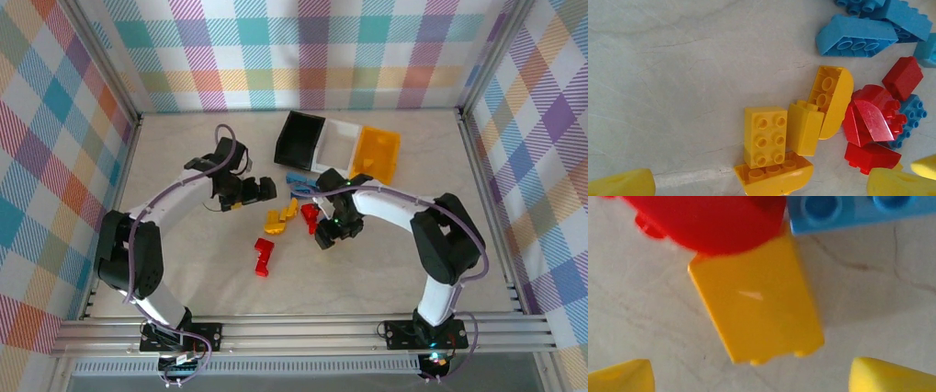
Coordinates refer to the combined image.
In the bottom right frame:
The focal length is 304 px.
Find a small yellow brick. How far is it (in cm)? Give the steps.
Pixel: (757, 302)
Edge pixels: (711, 319), (807, 285)
Apparent span = √((807 − 711)² + (319 − 285)²) = 102 px
True span ≈ 3.2 cm
Depth = focal length × true span ÷ apparent span = 304 × 3.2 ÷ 102 = 9.5 cm
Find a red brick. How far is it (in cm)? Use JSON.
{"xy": [672, 201], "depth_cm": 6.6}
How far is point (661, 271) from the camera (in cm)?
11.0
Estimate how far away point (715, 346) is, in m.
0.120
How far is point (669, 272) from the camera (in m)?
0.110
